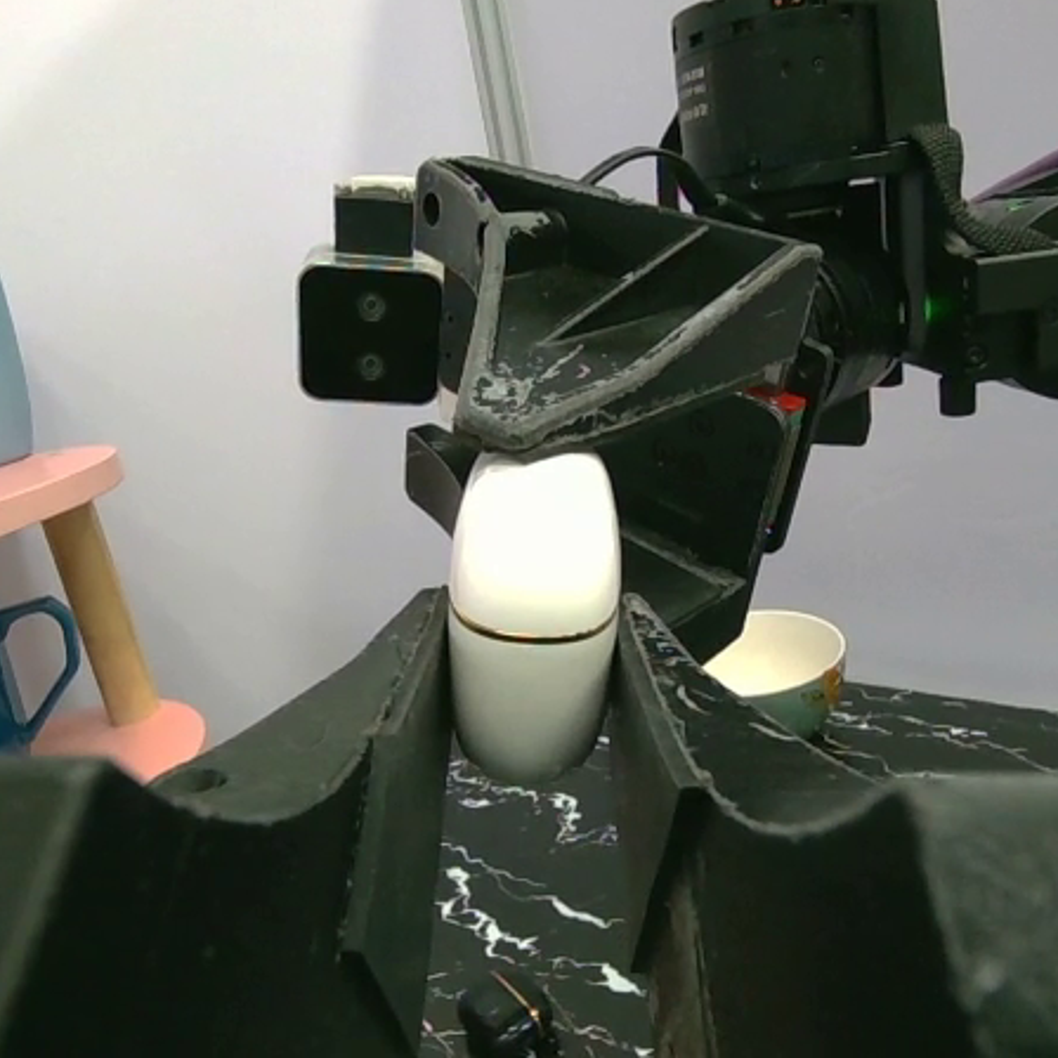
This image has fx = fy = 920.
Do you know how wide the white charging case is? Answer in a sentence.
I'd say 2.1 cm.

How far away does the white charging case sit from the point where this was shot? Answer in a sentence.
The depth is 11.1 cm.

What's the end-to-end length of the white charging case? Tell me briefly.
Somewhere around 4.2 cm.

